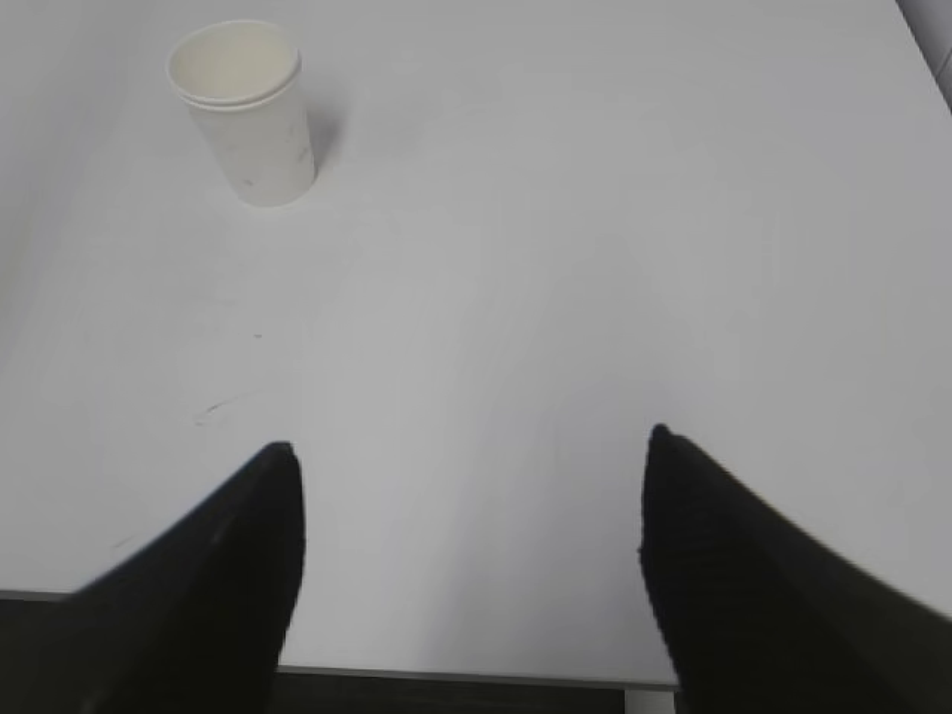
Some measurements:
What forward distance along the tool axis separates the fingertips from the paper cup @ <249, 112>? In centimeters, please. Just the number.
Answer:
30.9
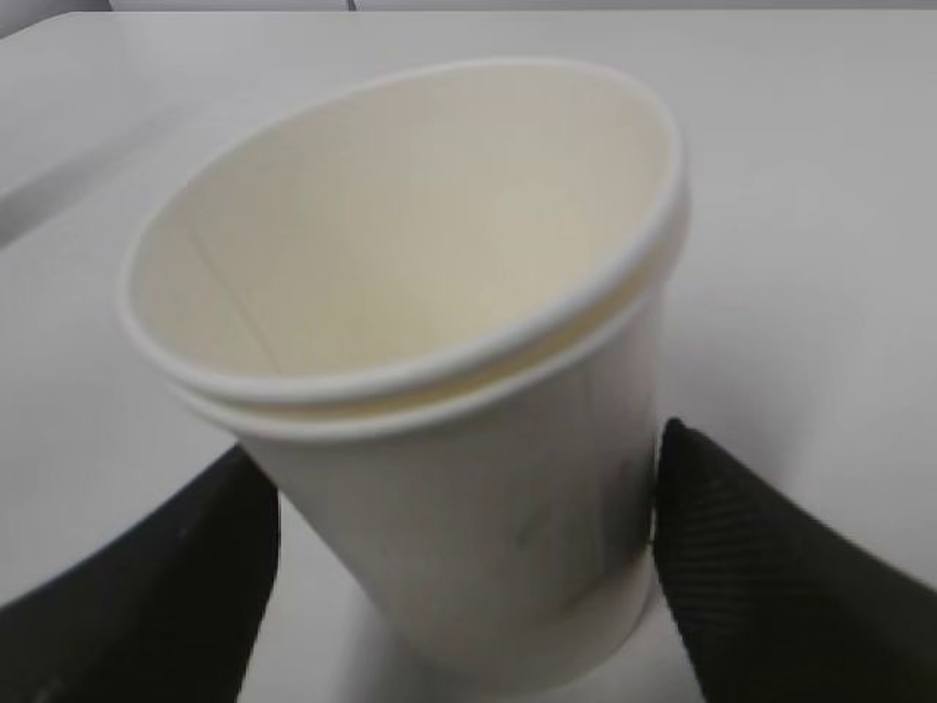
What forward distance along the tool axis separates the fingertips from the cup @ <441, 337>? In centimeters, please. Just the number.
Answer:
2.6
